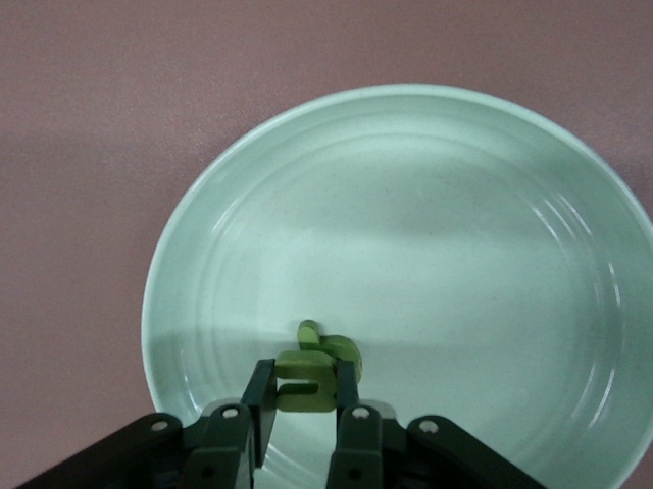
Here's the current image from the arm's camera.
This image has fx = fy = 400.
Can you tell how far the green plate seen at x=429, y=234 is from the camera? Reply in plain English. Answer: It's about 16.2 cm away.
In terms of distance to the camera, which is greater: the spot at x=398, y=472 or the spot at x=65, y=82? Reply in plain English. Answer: The spot at x=65, y=82 is further.
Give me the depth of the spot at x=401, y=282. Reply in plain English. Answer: Its depth is about 16.7 cm.
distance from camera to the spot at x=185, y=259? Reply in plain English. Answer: 15.7 cm from the camera.
